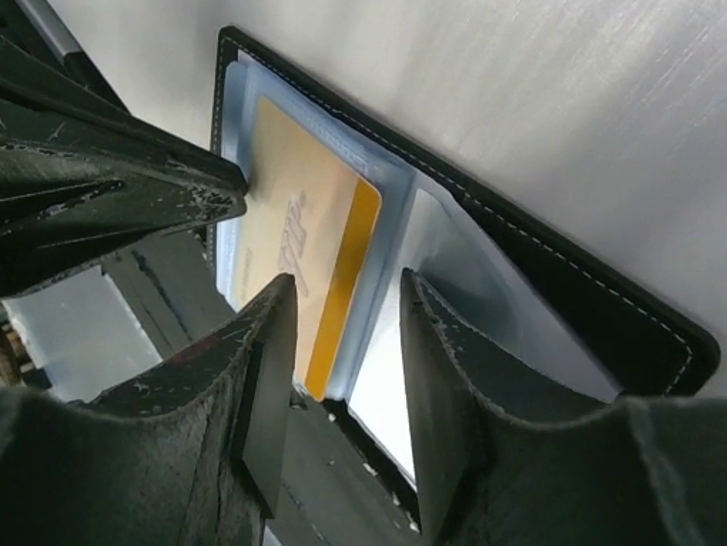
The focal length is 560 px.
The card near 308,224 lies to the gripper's left.
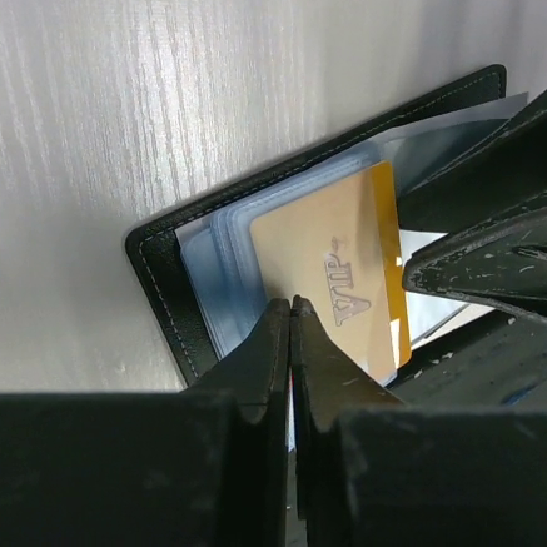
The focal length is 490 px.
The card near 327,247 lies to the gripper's right.
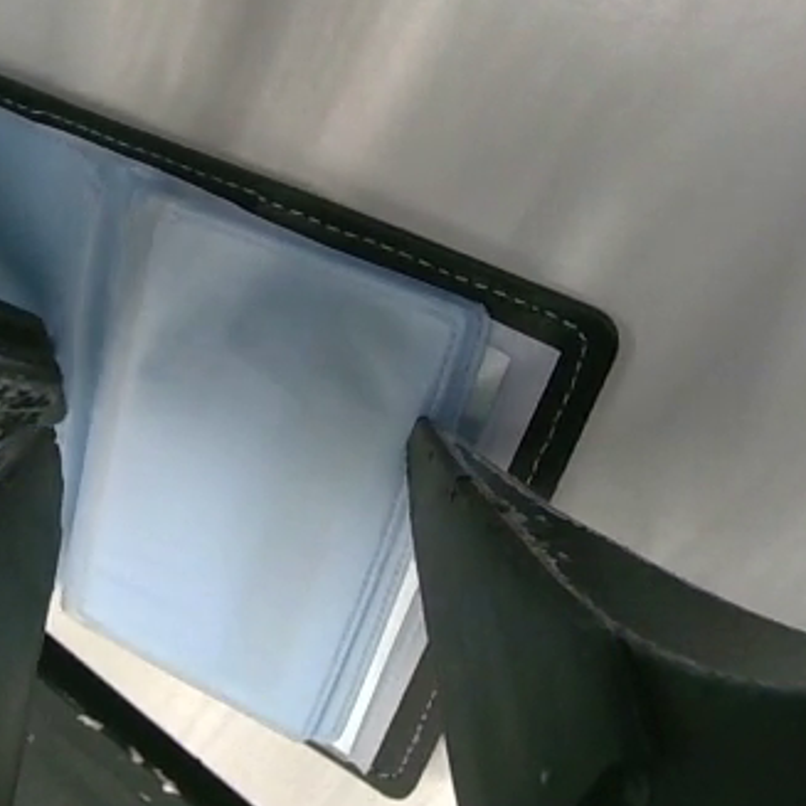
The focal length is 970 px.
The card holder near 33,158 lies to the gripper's left.
